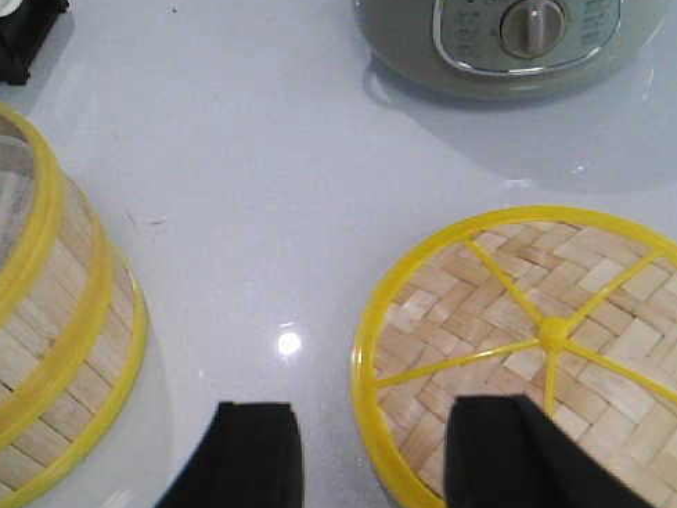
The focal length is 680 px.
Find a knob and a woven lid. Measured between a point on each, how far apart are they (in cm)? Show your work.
Knob: pixel (533, 22), depth ≈ 43.4 cm
Woven lid: pixel (573, 307), depth ≈ 37.1 cm
Gap in the image plane ≈ 17.7 cm
Depth gap = 43.4 - 37.1 = 6.3 cm
Distance = sqrt(gap in the image plane^2 + depth gap^2) = sqrt(17.7^2 + 6.3^2) = 18.8 cm
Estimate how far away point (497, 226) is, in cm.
43.1
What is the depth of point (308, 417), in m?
0.393
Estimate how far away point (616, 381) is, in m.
0.345
